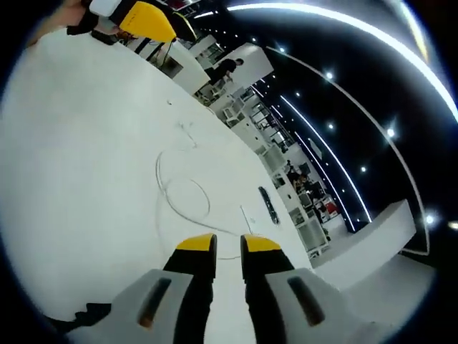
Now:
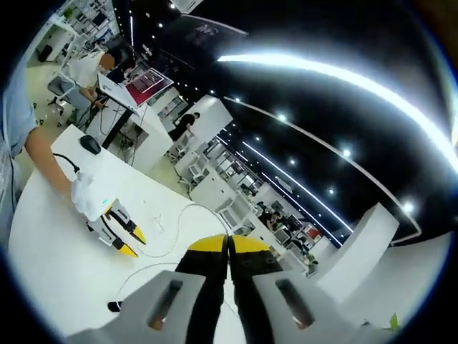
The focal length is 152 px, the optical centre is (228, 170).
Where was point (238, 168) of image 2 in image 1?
[272, 121]
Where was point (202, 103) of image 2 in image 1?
[241, 50]
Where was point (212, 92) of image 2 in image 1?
[253, 39]
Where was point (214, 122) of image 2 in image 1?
[253, 70]
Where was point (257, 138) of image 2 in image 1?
[298, 94]
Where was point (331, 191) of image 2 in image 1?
[363, 169]
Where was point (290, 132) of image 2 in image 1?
[335, 94]
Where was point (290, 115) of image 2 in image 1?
[338, 75]
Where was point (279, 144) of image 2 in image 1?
[319, 104]
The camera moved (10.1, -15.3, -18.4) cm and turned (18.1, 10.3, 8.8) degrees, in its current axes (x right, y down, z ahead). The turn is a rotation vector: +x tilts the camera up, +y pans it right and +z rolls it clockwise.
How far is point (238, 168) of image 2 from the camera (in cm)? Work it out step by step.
In image 1: (272, 121)
Lens distortion: small
Corrected for the turn = (272, 121) rotated by (-18.1, -10.3, -8.8) degrees = (238, 168)
Shift in x = 238 - 238 = 0 px, too small to triangulate
Depth by eye ≈ 497.0 cm
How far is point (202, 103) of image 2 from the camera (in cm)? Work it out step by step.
In image 1: (241, 50)
Lens distortion: too large to triangulate
Depth by eye ≈ 477.5 cm
